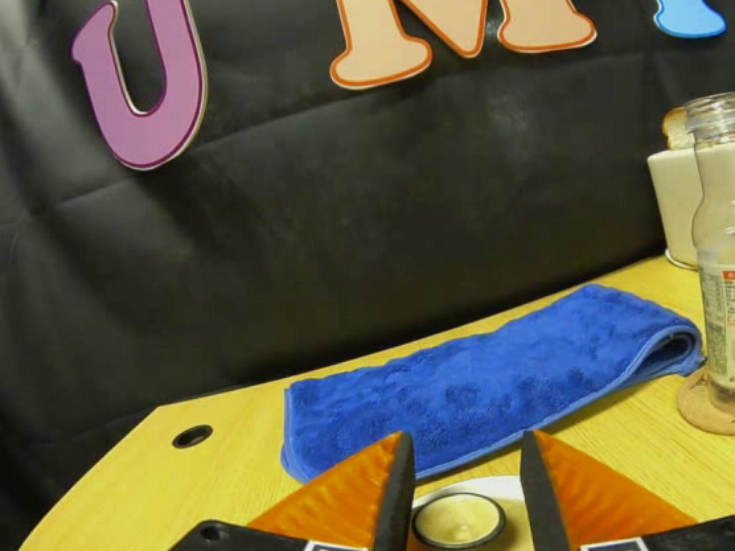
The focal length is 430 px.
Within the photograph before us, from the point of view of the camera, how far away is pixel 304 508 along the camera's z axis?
10.2cm

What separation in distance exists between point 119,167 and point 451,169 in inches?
17.23

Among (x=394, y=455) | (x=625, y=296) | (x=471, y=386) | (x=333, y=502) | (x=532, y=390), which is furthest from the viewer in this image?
(x=625, y=296)

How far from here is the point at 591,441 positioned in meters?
0.201

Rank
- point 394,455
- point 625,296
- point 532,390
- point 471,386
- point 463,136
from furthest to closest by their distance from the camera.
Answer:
point 463,136
point 625,296
point 471,386
point 532,390
point 394,455

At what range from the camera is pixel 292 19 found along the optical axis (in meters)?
0.424

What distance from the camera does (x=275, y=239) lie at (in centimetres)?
49.8

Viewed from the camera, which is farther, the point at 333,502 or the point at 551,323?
the point at 551,323

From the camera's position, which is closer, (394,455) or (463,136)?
(394,455)

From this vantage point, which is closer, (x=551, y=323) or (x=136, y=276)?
(x=551, y=323)

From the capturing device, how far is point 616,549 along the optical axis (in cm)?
5.8

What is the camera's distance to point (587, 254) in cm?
49.2

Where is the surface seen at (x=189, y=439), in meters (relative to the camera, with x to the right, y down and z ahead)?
(-0.206, 0.201, 0.407)

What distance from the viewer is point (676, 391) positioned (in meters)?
0.205

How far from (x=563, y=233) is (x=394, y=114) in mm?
268

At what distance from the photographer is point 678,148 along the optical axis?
1.200ft

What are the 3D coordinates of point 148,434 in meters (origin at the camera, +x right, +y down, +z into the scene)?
(-0.290, 0.224, 0.452)

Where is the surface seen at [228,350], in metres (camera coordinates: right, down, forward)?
(-0.190, 0.113, 0.538)

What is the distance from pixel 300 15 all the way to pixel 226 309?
42.4cm

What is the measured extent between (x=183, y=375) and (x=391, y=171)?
1.383 ft

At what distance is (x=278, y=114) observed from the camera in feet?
1.493

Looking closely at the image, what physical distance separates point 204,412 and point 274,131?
391mm

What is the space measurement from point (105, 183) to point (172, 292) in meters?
0.196
